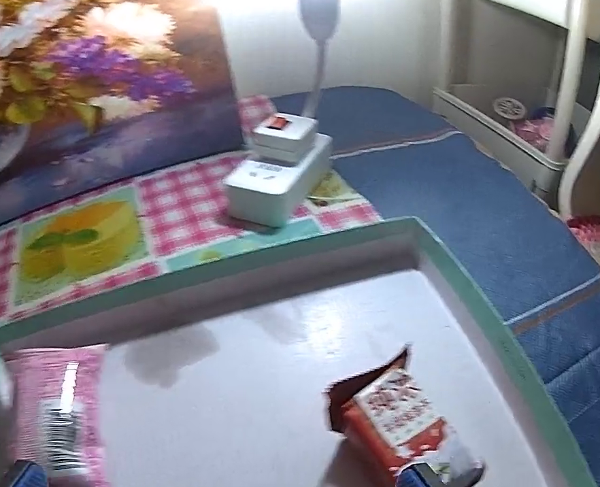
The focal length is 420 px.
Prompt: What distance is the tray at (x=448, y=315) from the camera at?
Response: Around 252 mm

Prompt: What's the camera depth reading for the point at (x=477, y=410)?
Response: Around 203 mm

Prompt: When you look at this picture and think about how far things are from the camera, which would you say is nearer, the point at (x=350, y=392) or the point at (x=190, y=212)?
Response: The point at (x=350, y=392)

